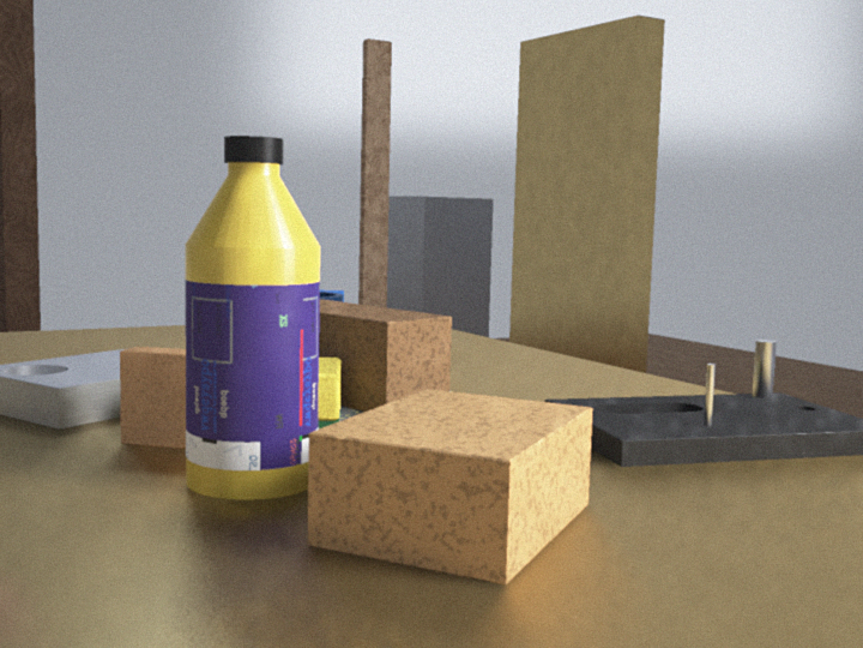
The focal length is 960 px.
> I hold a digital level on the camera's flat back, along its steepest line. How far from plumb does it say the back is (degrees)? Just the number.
7
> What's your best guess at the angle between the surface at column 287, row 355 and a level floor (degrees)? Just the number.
90
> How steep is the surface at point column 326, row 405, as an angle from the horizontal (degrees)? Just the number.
90
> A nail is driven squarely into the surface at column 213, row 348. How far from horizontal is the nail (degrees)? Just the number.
0
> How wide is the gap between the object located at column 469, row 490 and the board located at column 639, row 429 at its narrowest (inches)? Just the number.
3
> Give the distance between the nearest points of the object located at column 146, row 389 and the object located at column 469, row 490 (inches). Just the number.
6
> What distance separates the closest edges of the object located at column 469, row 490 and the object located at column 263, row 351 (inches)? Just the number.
2
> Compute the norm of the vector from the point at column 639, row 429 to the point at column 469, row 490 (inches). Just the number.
9
